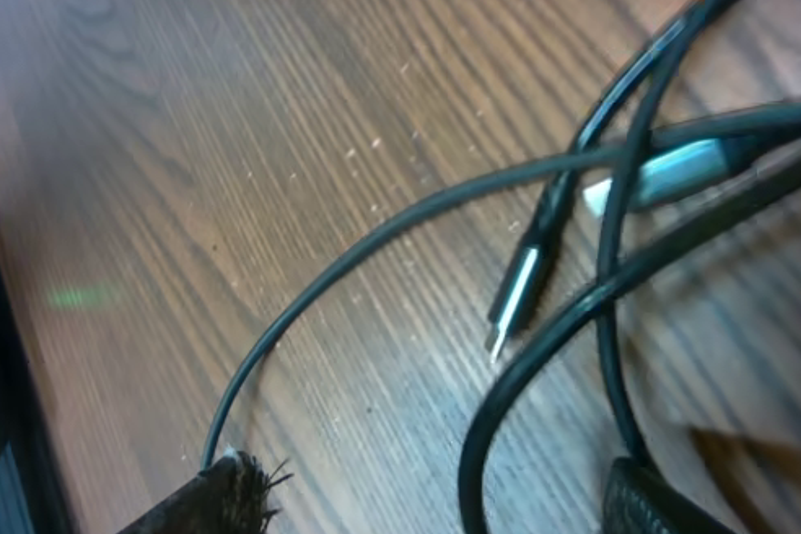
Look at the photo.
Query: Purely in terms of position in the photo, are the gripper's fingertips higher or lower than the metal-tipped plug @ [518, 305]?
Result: The gripper's fingertips are lower in the photo.
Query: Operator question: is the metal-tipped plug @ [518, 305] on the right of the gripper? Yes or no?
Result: Yes
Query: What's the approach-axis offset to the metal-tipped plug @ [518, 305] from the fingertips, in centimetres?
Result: Estimated 4.6 centimetres.
